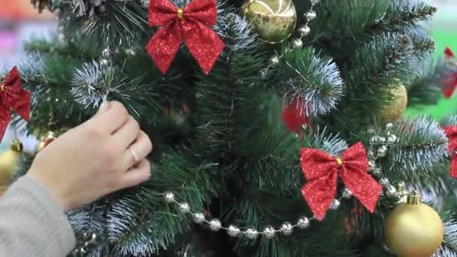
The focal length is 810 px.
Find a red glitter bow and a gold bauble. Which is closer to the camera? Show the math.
Red glitter bow: pixel (330, 173), depth ≈ 79.3 cm
Gold bauble: pixel (395, 105), depth ≈ 94.7 cm
Depths: 79.3 < 94.7
Closer to the camera: red glitter bow
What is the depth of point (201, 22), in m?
0.811
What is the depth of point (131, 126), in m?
0.823
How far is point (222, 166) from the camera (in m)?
0.896
